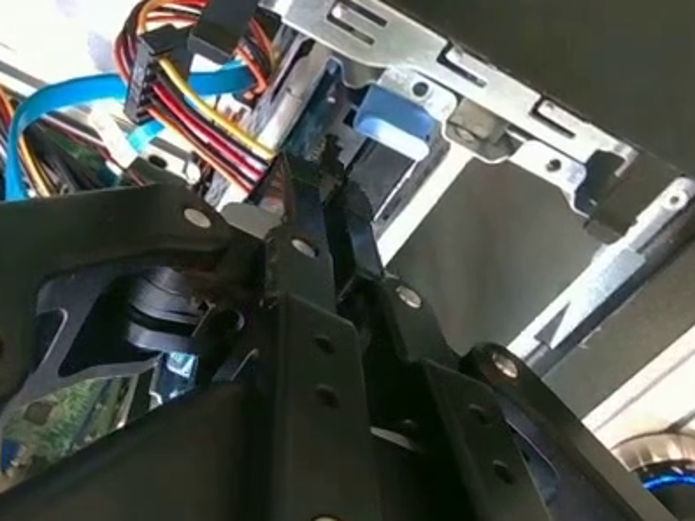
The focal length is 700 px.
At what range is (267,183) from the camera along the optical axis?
15.6 cm

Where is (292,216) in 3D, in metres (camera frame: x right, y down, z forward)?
(-0.011, -0.008, 0.131)

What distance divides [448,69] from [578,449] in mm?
72

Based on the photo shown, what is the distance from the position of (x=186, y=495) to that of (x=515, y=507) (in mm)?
39

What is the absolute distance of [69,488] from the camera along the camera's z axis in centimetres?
6.6

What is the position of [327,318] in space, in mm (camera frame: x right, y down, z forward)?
(-3, 8, 101)

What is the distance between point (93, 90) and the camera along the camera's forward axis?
0.18 m

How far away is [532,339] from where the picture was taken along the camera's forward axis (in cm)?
17.9

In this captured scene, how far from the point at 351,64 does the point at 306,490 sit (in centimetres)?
10.0

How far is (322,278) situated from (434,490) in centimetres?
3.9

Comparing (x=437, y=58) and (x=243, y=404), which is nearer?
(x=243, y=404)

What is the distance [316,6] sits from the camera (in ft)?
0.42

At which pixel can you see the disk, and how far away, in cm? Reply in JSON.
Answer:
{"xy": [385, 116], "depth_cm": 14.9}

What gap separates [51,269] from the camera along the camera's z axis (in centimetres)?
8.5

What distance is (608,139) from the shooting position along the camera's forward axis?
0.478ft

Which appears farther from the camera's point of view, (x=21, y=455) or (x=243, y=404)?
(x=21, y=455)

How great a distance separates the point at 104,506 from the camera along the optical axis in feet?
0.22

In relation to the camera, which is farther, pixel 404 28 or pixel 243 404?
pixel 404 28
